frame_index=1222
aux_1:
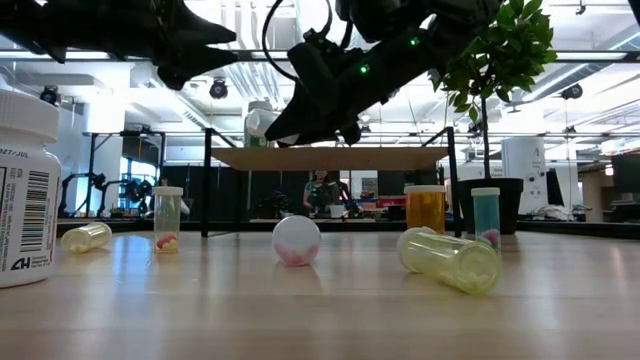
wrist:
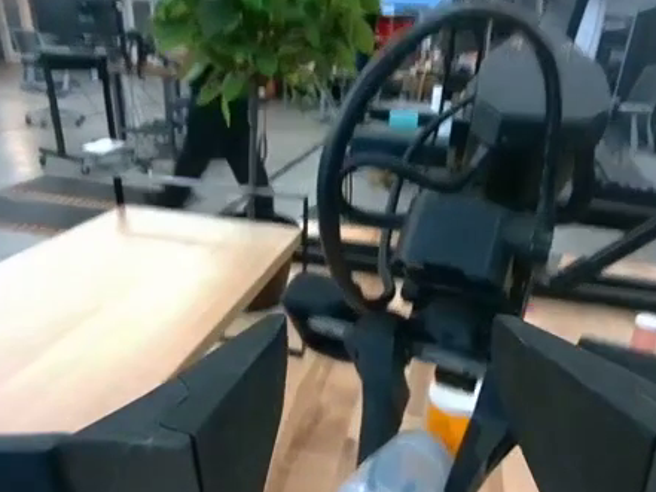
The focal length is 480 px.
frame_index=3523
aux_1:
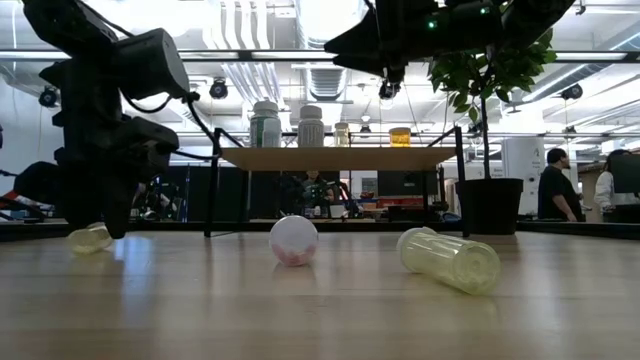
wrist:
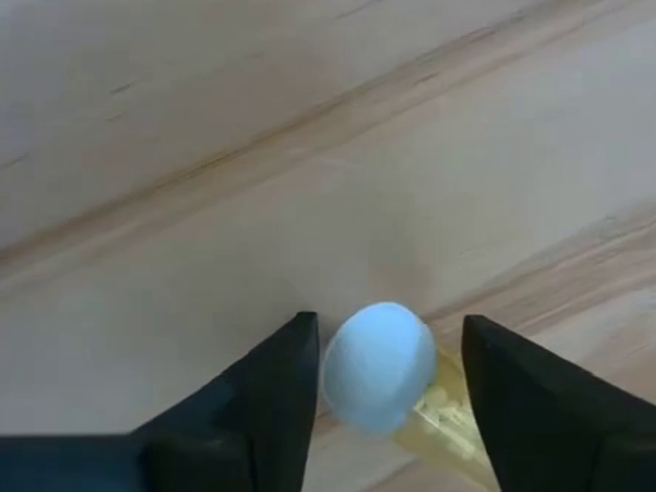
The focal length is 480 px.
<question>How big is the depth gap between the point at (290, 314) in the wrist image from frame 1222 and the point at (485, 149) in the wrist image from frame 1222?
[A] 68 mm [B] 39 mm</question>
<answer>B</answer>
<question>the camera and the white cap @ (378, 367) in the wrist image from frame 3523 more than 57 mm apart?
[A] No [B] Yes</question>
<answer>B</answer>
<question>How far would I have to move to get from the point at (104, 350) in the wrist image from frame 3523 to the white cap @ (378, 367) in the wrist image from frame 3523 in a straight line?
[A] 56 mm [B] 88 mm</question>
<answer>A</answer>
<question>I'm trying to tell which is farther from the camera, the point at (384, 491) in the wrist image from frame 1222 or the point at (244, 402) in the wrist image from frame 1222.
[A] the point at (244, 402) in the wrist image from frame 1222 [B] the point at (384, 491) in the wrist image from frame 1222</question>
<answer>B</answer>
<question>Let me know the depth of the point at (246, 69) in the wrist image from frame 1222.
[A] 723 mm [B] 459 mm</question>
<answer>B</answer>
